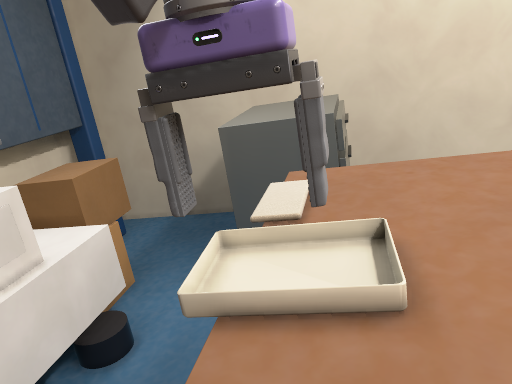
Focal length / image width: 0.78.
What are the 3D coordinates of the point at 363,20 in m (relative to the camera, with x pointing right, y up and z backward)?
(0.748, 1.194, -2.811)

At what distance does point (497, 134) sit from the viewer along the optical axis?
286.8cm

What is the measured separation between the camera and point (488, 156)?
102.7 centimetres

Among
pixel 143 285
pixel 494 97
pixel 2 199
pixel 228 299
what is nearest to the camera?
pixel 228 299

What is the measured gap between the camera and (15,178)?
8.761 feet

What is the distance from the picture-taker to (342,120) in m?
2.082

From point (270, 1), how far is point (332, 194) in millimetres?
743

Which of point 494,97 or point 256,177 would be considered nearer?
point 256,177

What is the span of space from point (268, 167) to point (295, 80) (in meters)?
1.878

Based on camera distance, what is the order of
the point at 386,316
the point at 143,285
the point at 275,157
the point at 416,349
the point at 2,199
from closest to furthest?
the point at 416,349, the point at 386,316, the point at 2,199, the point at 275,157, the point at 143,285

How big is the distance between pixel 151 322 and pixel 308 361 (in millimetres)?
1840

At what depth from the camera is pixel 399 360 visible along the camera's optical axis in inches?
16.71

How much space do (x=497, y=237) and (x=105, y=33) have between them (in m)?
3.335

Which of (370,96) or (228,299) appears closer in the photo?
(228,299)

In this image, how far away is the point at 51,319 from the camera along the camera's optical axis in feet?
5.359

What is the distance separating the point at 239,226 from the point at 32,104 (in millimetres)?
1560

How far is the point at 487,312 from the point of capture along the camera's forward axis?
0.473 m

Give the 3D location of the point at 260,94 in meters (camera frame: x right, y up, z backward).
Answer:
(0.035, 0.757, -3.135)

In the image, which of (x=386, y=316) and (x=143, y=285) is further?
(x=143, y=285)

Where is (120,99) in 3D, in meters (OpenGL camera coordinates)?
(-1.142, 0.779, -3.403)

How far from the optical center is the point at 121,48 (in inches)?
128.09

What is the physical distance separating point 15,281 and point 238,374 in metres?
1.456

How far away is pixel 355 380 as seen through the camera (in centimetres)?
40.8
